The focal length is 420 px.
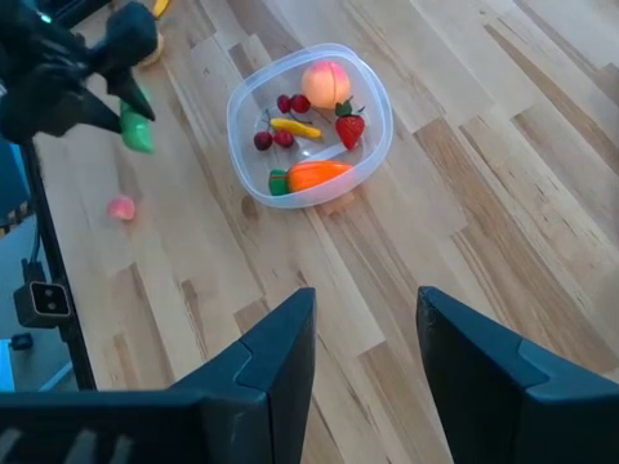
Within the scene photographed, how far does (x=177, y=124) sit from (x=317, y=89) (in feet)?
0.69

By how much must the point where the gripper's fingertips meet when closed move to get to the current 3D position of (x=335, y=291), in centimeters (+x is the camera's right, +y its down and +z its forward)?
(1.2, 4.3, 32.3)

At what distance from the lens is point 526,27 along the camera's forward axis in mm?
454

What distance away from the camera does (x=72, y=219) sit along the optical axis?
0.57 metres

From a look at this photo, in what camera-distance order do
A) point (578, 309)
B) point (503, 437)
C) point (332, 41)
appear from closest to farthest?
point (503, 437), point (578, 309), point (332, 41)

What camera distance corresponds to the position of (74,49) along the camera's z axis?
1.194ft

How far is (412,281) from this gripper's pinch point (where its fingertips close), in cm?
31.7

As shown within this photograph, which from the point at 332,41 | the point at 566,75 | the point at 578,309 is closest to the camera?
the point at 578,309

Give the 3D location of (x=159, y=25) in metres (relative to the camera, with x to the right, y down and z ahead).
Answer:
(-0.220, -0.305, 0.626)

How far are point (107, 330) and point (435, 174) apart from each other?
0.41 metres

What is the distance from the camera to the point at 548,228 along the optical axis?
15.27 inches

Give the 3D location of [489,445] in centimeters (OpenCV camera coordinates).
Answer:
(3.0, 3.5, 6.7)

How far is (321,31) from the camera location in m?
0.53

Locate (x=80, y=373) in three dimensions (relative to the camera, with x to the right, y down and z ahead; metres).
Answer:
(-0.264, 0.163, 0.493)

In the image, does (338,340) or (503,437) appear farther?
(338,340)

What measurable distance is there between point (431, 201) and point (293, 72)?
222 millimetres

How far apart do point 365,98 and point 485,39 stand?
0.15m

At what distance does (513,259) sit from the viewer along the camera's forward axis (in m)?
0.39

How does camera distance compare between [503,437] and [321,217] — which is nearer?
[503,437]

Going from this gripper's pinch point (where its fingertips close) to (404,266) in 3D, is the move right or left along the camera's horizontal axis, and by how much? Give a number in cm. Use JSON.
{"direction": "right", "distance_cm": 8.0}

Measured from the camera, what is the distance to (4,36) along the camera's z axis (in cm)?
31.8

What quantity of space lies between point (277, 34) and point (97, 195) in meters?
0.32

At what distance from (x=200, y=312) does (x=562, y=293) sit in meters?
0.37

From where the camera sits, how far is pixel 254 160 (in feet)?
1.64

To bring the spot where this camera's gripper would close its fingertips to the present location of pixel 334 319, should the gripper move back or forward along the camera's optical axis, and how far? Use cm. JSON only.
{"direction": "forward", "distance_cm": 31.6}

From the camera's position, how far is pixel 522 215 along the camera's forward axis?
398 millimetres

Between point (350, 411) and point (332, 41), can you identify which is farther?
point (332, 41)
